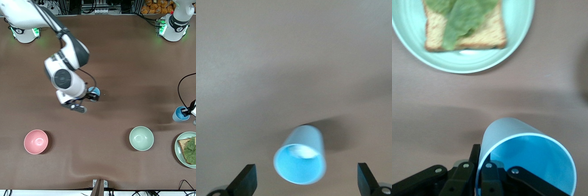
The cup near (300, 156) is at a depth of 30.6 cm.
